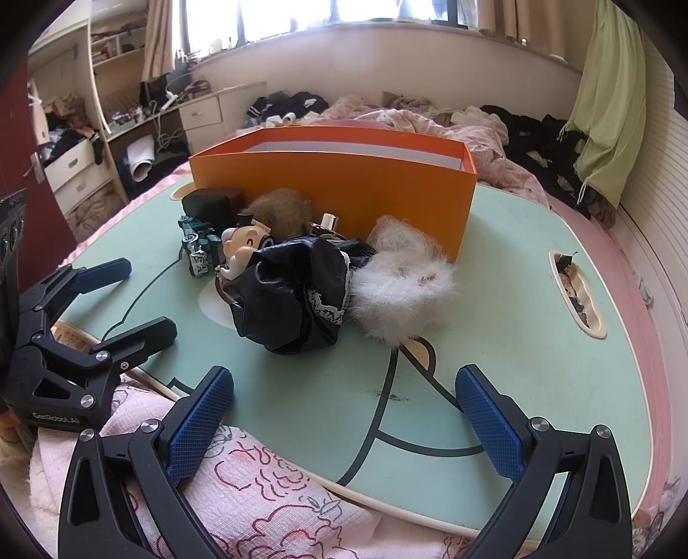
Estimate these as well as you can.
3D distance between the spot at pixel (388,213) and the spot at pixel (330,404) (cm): 13.1
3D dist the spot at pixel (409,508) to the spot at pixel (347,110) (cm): 132.5
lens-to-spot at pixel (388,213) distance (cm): 18.0
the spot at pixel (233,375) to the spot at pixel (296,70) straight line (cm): 164.6
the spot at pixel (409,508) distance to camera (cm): 7.4
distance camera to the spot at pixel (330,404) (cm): 10.9
